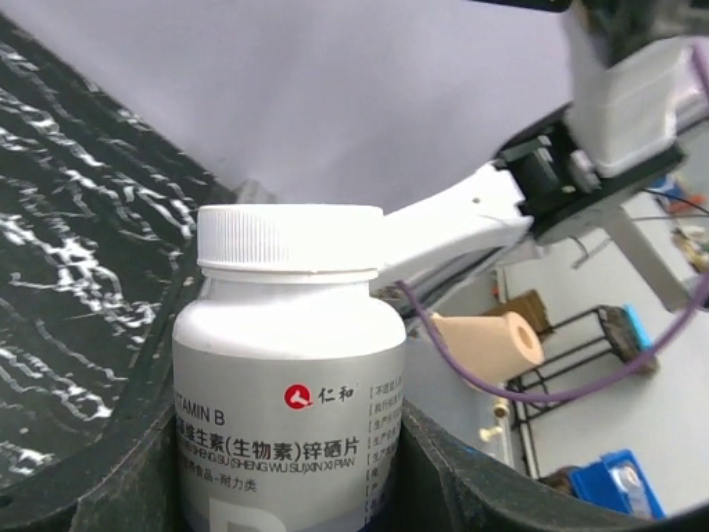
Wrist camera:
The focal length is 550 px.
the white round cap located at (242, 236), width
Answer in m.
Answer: 0.012
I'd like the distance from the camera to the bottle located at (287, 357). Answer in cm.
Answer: 9.7
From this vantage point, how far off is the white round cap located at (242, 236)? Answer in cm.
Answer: 10.0
